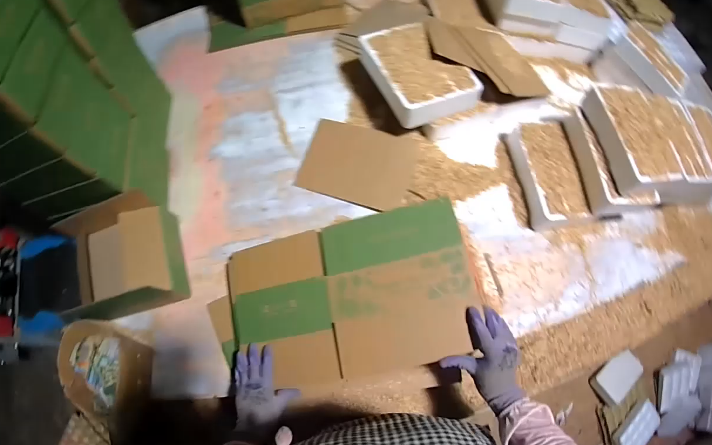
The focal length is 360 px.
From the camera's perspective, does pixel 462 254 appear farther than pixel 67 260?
No

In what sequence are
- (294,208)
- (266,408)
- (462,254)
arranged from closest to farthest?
(266,408) < (462,254) < (294,208)

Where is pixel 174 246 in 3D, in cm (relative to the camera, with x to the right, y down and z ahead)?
(-36.5, 4.6, 66.0)

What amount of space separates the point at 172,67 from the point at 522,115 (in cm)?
97.9

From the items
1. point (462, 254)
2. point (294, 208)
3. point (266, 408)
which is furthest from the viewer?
point (294, 208)

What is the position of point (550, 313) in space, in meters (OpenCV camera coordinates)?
(0.409, 0.185, 0.656)

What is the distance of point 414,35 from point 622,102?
490mm

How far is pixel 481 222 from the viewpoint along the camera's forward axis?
2.400 ft

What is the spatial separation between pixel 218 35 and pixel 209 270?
2.304 feet

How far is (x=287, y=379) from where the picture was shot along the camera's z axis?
566 millimetres

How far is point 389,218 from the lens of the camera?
2.024ft

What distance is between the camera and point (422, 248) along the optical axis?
0.604m

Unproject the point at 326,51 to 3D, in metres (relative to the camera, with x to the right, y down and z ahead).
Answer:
(-0.074, -0.464, 0.897)

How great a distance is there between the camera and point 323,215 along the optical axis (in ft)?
2.422

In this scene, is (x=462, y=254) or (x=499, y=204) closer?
(x=462, y=254)

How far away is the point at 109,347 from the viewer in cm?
58.1

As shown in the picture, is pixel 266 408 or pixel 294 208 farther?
pixel 294 208

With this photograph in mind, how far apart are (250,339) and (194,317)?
0.154 meters

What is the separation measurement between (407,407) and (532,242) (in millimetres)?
433

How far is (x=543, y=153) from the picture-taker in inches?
27.73

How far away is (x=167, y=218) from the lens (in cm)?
67.0

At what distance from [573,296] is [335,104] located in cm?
69.4

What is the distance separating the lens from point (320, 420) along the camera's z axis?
0.607 meters
